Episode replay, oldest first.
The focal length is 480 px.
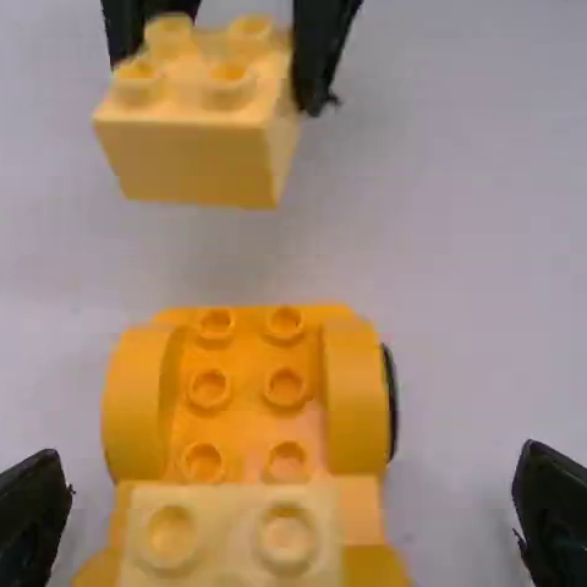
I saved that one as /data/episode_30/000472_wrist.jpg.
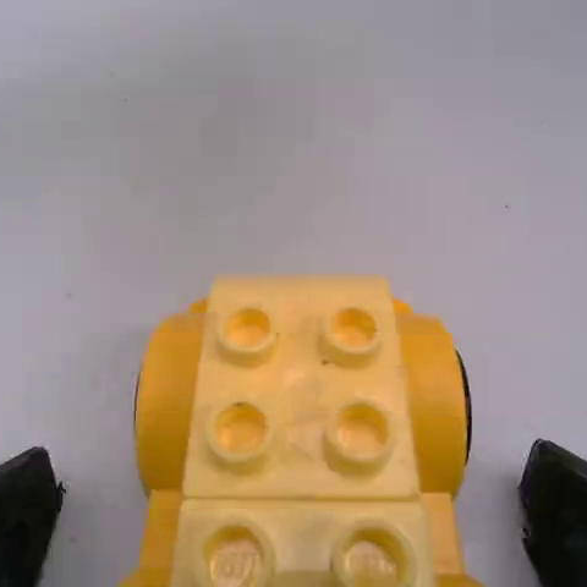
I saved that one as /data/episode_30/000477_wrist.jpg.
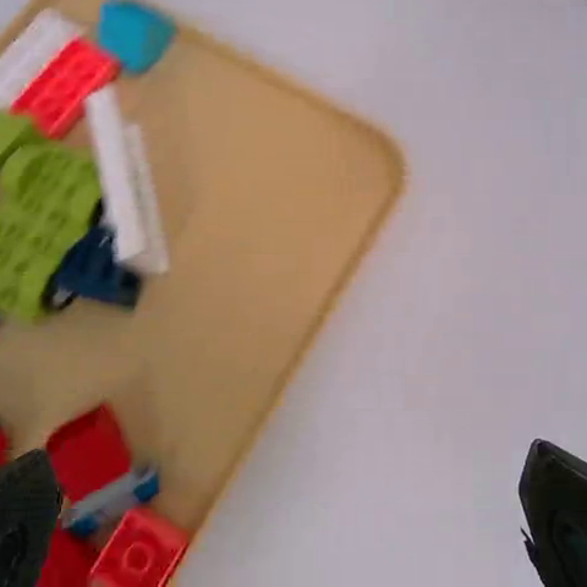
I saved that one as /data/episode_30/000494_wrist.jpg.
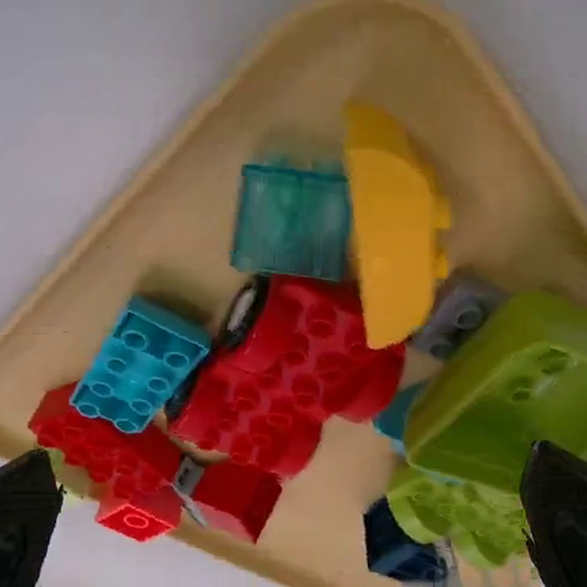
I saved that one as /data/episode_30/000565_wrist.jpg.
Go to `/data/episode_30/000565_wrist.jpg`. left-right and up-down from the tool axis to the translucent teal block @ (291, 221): 0.001 m to the right, 0.032 m up
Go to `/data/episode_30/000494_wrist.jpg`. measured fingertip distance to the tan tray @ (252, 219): 0.208 m
